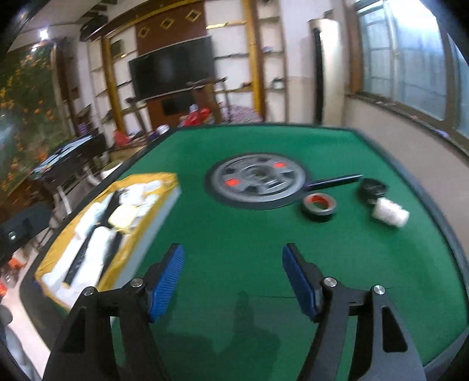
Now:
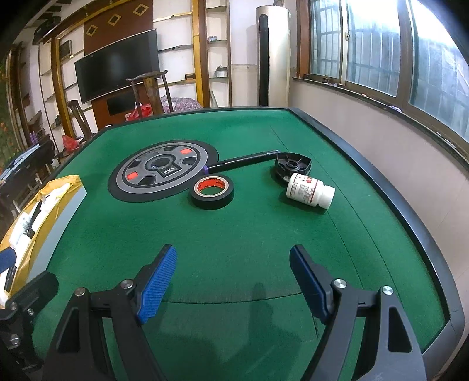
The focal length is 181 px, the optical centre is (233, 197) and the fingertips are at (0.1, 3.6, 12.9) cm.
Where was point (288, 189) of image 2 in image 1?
[375, 210]
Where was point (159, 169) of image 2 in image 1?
[259, 179]
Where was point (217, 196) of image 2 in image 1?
[327, 211]
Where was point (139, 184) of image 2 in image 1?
[243, 192]
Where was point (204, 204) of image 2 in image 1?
[316, 217]
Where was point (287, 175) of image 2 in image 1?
[372, 198]
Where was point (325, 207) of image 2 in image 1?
[400, 227]
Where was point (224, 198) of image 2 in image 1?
[332, 214]
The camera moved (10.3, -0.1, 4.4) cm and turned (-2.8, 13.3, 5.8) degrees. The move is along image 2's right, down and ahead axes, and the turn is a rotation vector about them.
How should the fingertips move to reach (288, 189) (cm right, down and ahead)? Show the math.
Match in image 1: (375, 210)
Lens distortion: too large to triangulate
Depth ≈ 22.5 cm
Right of the camera ≈ 7.1 cm
Down from the camera ≈ -1.0 cm
From the fingertips = (right, down, depth) - fingertips = (7.1, -1.0, 22.5) - (0.1, 3.6, 12.9) = (7.0, -4.6, 9.6) cm
Between the fingers? no
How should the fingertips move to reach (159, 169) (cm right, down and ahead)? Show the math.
Match in image 1: (259, 179)
Lens distortion: too large to triangulate
Depth ≈ 31.7 cm
Right of the camera ≈ -13.9 cm
Down from the camera ≈ -5.3 cm
From the fingertips = (right, down, depth) - fingertips = (-13.9, -5.3, 31.7) - (0.1, 3.6, 12.9) = (-14.0, -8.9, 18.8) cm
Between the fingers? no
